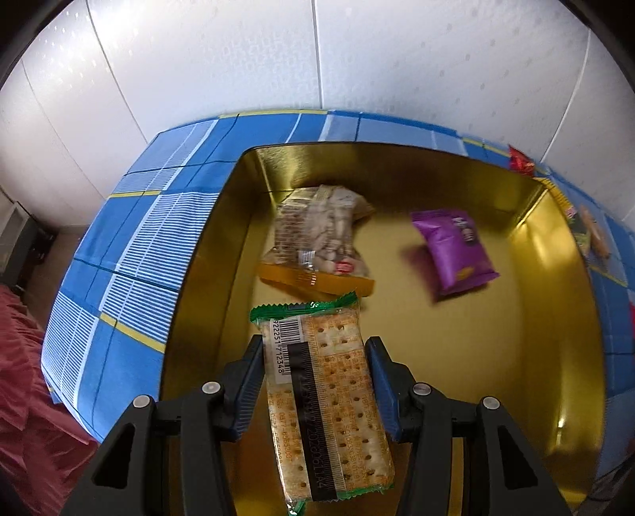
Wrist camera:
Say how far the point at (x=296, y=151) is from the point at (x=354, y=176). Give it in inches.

2 in

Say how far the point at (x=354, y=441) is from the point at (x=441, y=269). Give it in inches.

5 in

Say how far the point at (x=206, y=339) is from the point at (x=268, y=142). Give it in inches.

9 in

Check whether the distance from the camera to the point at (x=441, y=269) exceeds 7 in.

no

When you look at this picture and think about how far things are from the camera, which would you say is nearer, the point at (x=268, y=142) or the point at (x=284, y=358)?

the point at (x=284, y=358)

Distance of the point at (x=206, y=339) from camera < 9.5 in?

yes

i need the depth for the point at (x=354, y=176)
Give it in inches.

7 in

